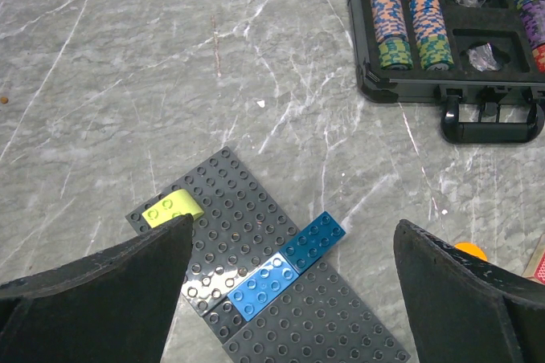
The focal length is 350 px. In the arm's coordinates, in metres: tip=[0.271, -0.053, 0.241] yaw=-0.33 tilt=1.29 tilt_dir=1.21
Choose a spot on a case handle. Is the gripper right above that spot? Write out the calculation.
Case handle: pixel (489, 125)
Where the gripper would land: (276, 283)
Offset right in the image: about 0.257 m
Offset up in the image: about 0.194 m
Image right, in the arm's axes = (cos(yaw), sin(yaw)) = (cos(-0.33), sin(-0.33)) = (0.946, -0.324)
Image up, in the arm's axes = (-sin(yaw), cos(yaw)) = (0.324, 0.946)
Move = offset right * image right + offset up * image up = 0.257 * (0.946, -0.324) + 0.194 * (0.324, 0.946) = (0.306, 0.100) m
Target = tip + move = (0.271, -0.053) + (0.306, 0.100) = (0.577, 0.047) m
Distance to move = sqrt(0.306^2 + 0.100^2) = 0.322 m
Lined up (within 0.02 m)? 0.322 >= 0.02, so no
